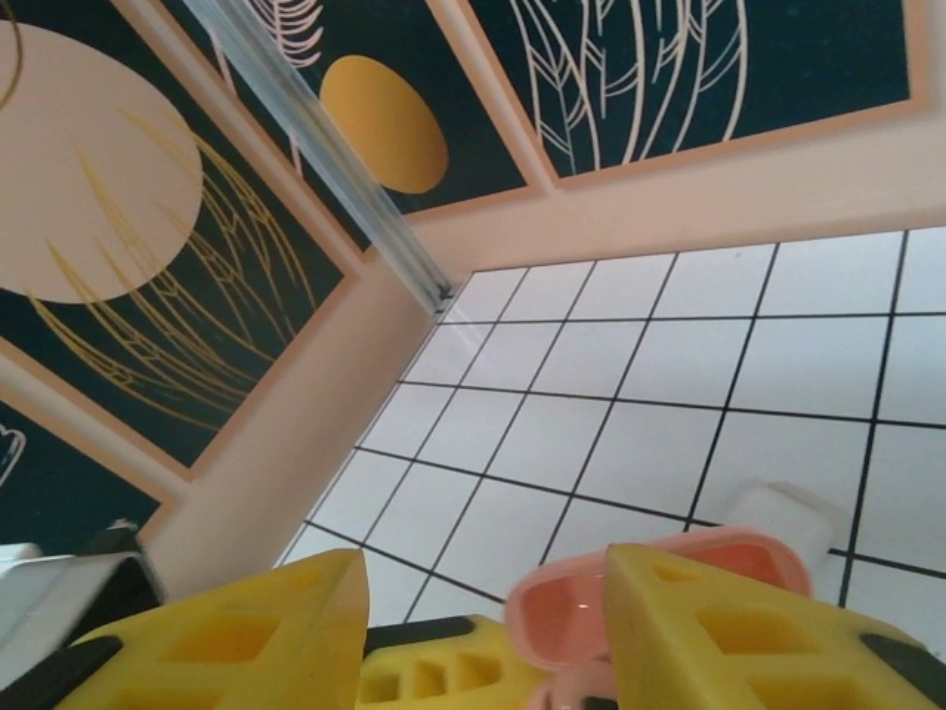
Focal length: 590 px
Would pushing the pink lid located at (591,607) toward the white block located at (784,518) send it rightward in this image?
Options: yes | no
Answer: yes
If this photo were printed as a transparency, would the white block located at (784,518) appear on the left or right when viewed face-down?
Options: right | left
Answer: left
